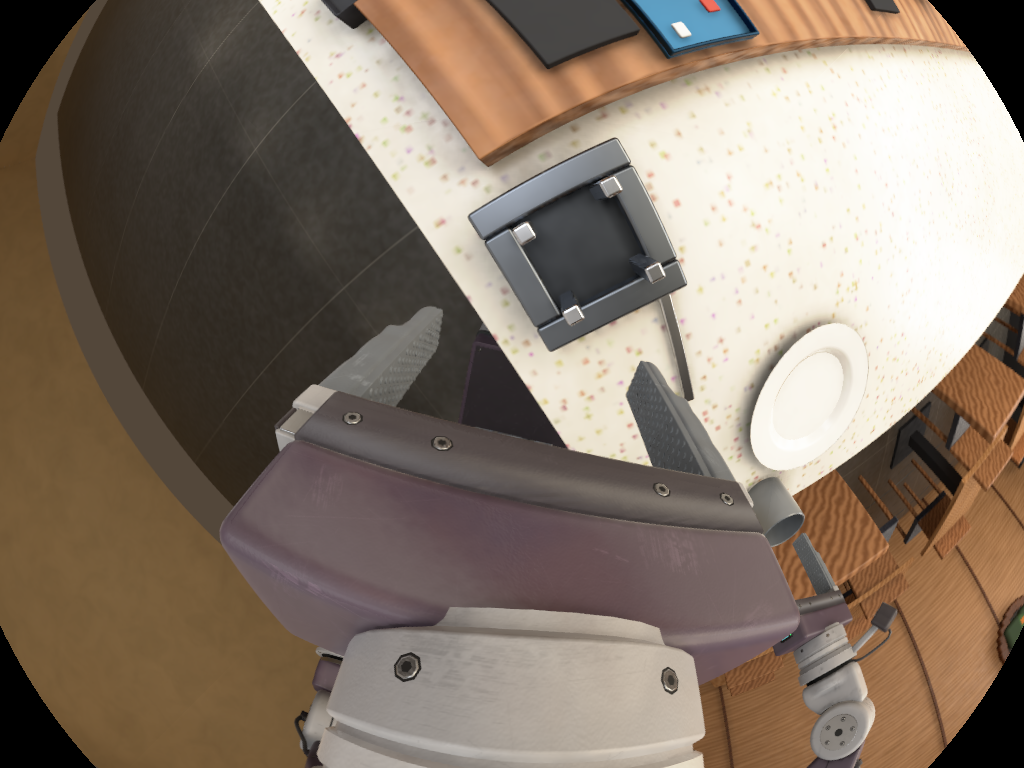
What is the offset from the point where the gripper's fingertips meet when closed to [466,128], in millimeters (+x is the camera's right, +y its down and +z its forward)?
(-55, -211, 59)

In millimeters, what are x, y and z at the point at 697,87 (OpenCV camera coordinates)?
(203, -324, 232)

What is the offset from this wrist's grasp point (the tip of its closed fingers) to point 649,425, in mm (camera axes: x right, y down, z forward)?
(50, 36, -34)

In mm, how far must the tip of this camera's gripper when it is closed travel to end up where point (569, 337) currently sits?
158

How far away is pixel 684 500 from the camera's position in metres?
0.069

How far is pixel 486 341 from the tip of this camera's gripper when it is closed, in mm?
847

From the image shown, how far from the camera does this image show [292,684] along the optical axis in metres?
2.354

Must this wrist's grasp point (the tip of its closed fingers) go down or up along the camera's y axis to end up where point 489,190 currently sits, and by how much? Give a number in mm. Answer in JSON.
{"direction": "up", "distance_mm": 186}

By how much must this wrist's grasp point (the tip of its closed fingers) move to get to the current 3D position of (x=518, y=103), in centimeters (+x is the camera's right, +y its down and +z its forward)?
(-0.9, -23.0, 4.5)

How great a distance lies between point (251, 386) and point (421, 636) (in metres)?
2.009

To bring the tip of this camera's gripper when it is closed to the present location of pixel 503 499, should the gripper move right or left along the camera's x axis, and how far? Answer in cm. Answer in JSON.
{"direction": "left", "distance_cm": 1.6}

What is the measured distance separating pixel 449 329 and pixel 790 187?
113.7cm

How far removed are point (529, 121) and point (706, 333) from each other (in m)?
0.309

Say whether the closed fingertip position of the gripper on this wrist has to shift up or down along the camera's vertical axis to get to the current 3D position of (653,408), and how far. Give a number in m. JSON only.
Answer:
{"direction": "down", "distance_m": 0.028}

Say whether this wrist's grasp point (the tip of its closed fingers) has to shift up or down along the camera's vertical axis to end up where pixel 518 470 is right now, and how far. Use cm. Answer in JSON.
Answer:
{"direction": "down", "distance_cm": 3.4}

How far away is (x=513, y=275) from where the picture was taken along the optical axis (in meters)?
0.309

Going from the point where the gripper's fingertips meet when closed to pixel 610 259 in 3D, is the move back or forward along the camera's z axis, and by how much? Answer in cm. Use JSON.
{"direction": "forward", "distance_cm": 12.6}

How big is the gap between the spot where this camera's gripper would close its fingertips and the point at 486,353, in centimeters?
84.2

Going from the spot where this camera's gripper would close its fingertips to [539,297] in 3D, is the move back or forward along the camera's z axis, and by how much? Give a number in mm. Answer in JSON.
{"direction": "forward", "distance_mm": 133}

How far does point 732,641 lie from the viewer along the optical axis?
0.125 feet
